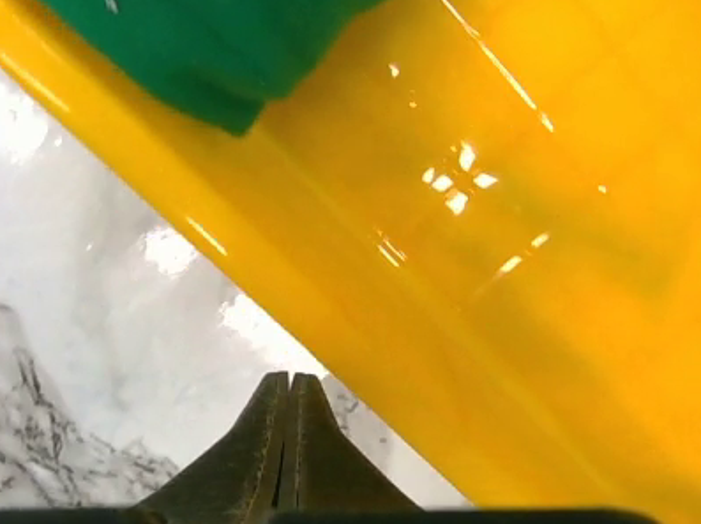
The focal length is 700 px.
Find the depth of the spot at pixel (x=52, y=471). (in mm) around 229 mm
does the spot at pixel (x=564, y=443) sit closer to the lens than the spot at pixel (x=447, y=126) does no
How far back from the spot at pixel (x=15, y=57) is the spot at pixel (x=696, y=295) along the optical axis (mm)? around 88 mm
